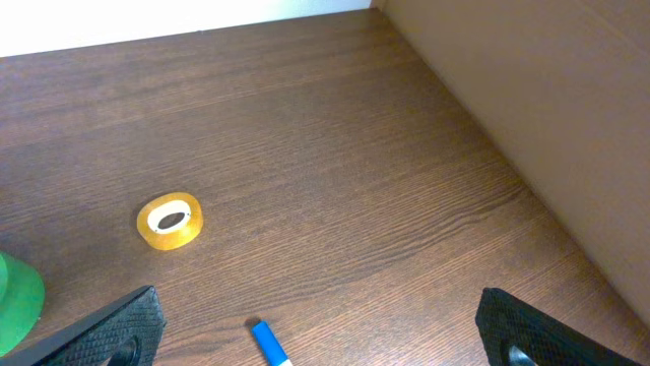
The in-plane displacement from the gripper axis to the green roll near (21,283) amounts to 23.9 cm to the left and 10.9 cm down.
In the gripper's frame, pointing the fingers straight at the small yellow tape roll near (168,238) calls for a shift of 14.7 cm to the left and 10.7 cm down.
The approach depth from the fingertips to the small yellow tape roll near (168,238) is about 18.8 cm.
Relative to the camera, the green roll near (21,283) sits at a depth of 25.9 cm.
